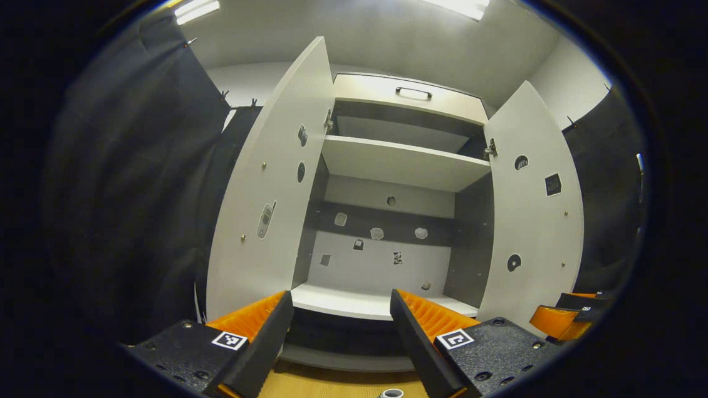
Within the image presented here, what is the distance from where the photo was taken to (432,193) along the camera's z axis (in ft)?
2.41

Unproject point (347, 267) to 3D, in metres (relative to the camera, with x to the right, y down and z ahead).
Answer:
(-0.020, 0.267, 0.647)

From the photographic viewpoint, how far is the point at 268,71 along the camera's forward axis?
171.4 cm

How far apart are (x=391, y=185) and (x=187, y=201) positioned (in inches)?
36.20

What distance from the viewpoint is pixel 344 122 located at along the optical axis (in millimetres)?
663

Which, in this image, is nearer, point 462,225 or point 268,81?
point 462,225

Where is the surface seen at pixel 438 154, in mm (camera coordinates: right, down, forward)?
(224, -132, 484)

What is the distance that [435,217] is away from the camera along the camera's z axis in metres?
0.70

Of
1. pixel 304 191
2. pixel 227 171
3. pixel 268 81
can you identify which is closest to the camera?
pixel 304 191

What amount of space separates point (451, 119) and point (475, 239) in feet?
1.39

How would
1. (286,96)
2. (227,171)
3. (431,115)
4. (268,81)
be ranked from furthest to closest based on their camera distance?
(268,81) > (227,171) > (431,115) > (286,96)

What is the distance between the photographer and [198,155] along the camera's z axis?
0.77 m

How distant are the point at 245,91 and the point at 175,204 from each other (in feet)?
5.81

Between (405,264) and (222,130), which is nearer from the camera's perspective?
(405,264)

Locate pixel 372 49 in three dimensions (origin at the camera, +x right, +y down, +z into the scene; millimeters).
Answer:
(232, -1838, 1580)

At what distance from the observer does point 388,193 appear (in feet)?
2.41

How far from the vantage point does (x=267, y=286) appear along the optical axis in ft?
0.86

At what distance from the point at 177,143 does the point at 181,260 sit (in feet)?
1.94

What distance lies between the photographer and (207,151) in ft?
2.79

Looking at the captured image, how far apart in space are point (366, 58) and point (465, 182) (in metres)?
2.08

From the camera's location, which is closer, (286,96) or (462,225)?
(286,96)

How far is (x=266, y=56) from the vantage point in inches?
66.88

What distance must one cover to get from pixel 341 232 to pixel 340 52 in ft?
7.36
